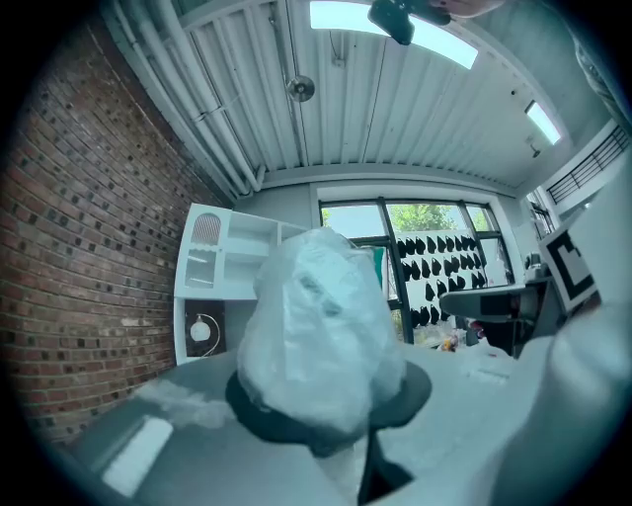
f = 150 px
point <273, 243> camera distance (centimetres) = 128.2
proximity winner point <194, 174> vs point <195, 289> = point <195, 289>
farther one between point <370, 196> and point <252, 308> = point <370, 196>
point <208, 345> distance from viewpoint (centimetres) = 108.1
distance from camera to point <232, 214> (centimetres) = 103.0
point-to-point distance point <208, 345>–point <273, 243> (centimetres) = 115.7
